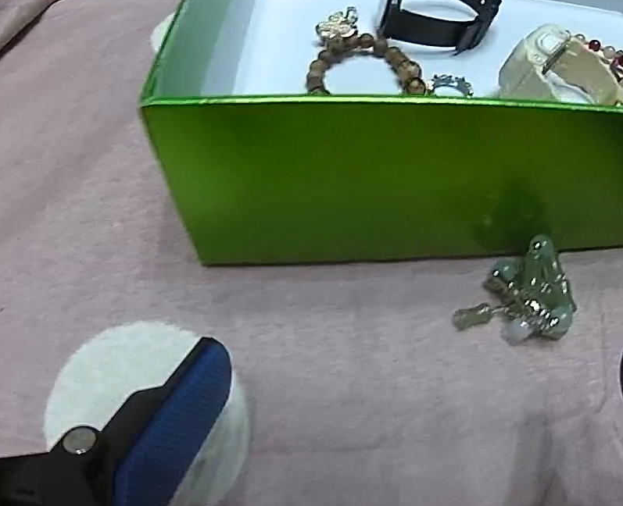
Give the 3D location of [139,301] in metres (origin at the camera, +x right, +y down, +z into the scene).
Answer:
(-0.061, 0.018, 0.162)

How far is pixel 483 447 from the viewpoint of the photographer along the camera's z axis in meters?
0.131

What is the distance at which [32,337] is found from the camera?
15.4 centimetres

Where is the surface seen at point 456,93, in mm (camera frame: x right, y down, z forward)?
(67, -76, 211)

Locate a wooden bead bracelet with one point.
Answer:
(366,61)

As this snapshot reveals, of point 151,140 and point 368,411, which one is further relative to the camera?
point 368,411

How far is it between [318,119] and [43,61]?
0.225 m

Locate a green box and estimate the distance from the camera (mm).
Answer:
(393, 186), 130 mm

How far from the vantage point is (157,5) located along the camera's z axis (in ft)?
0.867

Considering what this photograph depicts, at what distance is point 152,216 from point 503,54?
0.642ft

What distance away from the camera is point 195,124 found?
110 mm

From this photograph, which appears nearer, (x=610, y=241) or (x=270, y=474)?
(x=270, y=474)

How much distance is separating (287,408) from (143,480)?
68 millimetres

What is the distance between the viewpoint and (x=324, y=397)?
143mm

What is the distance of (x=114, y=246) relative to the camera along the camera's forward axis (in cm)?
17.3

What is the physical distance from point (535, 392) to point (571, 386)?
14mm

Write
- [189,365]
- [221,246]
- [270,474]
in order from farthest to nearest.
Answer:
[221,246] > [270,474] > [189,365]

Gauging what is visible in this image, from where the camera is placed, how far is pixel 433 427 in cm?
13.6

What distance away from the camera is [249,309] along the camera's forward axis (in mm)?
159

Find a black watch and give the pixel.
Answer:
(436,14)
